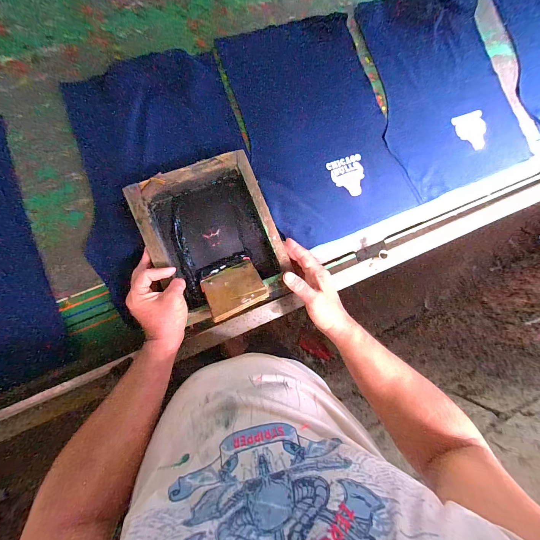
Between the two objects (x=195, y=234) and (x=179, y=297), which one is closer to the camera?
(x=179, y=297)

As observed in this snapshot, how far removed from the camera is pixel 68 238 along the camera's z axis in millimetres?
494

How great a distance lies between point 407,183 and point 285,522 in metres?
0.624

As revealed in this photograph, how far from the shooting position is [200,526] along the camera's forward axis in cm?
23.1

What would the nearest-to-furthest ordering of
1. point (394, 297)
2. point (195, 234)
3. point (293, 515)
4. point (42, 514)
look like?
point (293, 515) → point (42, 514) → point (195, 234) → point (394, 297)

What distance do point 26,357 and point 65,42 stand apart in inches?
24.39

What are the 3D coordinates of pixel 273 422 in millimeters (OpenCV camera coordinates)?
(4, 174, 318)

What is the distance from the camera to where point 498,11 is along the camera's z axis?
0.681m

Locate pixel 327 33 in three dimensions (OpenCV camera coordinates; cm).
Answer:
(13.0, -53.8, 60.3)

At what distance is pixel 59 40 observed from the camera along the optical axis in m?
0.502

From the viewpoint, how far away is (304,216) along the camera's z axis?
1.871 feet

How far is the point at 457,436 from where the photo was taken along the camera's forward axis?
353 millimetres

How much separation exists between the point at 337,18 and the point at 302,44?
10.8cm

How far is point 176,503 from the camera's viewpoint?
0.265 metres

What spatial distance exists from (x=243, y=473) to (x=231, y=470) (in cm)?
1.3

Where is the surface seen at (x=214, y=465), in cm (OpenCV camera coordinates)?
(-5.9, 20.3, 29.0)

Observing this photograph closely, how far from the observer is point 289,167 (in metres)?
0.570

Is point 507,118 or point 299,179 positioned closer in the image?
point 299,179

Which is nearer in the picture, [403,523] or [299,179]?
[403,523]

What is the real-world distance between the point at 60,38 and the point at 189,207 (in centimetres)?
41.0

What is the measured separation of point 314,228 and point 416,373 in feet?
1.028

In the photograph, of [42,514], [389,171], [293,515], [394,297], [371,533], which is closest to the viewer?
[371,533]

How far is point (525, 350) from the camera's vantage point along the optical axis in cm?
89.9
